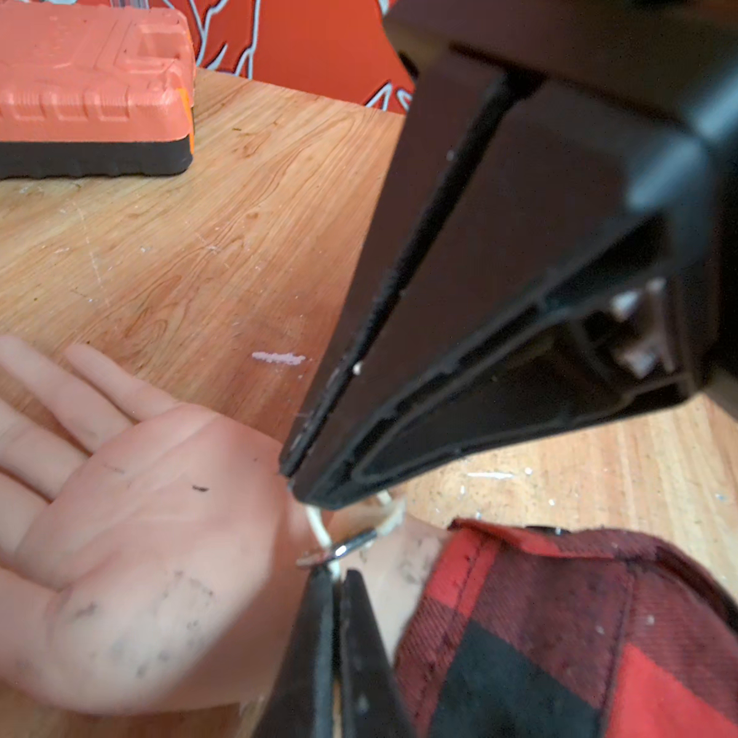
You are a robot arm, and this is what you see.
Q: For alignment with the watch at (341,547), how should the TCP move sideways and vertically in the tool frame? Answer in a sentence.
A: The in-plane displacement between the gripper axis and the watch at (341,547) amounts to 0.1 cm to the right and 0.5 cm up.
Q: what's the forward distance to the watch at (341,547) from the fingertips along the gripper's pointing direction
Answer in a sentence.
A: Measured along the approach axis, the fingertips are short of the watch at (341,547) by 0.7 cm.
